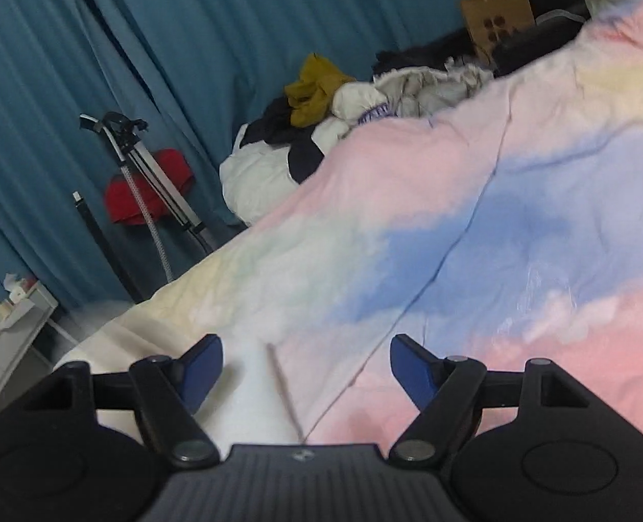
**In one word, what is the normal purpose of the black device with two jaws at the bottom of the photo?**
Gripping

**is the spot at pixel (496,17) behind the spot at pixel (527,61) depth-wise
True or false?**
true

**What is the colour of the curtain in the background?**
Blue, with a teal tint

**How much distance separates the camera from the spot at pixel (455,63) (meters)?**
1.34 m

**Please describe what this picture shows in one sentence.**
A black gripper is positioned in front of a rumpled, pastel-coloured fabric cover, with a heap of clothes and a curtain in the background.

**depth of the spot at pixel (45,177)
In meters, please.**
1.40 m

